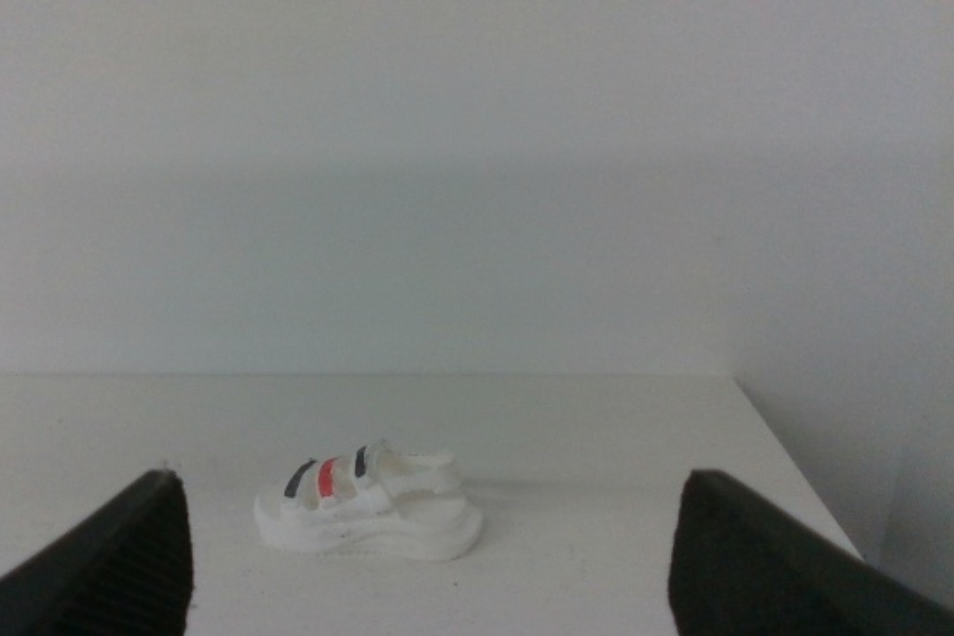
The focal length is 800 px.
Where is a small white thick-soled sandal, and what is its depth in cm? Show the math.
Position in the image: (366, 504)
Opposite edges: (261, 492), (474, 506)
Size in the image = √((474 - 261)² + (506 - 492)²) = 213 px
Actual size ≈ 12.3 cm
Distance from the camera = focal length · actual size / size in the image = 800 · 12.3 / 213 = 46.2 cm
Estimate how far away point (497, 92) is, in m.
0.596
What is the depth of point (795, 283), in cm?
63.2
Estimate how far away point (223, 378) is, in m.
0.683
